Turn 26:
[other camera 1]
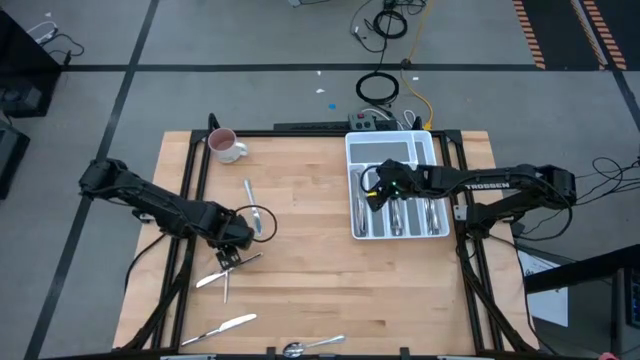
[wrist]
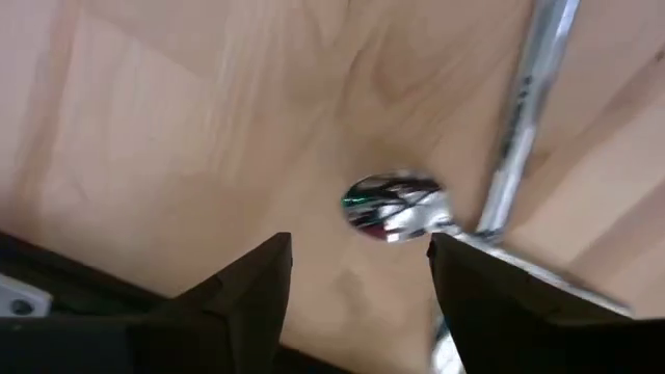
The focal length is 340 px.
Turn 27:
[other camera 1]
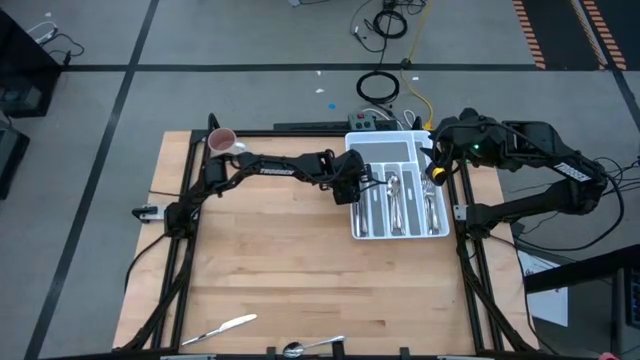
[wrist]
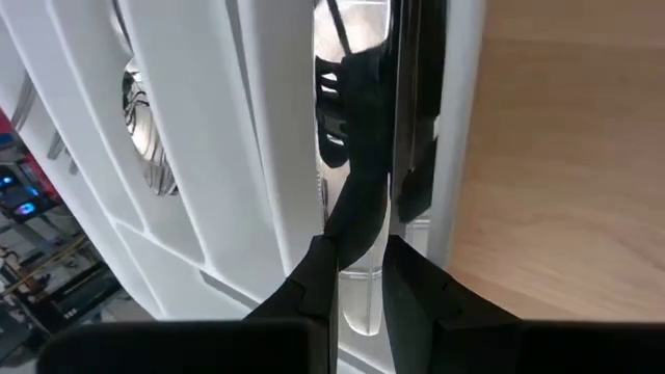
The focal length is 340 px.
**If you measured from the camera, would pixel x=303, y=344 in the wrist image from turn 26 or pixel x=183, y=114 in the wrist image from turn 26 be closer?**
pixel x=183, y=114 in the wrist image from turn 26

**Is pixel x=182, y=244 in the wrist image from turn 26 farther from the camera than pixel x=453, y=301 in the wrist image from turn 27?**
yes

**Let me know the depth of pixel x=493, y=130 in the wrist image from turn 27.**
~0.10 m

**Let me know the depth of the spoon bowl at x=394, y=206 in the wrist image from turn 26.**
~0.15 m

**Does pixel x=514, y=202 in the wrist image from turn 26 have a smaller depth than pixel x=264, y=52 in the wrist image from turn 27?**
no

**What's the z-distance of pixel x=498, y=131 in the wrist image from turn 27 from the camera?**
~0.10 m

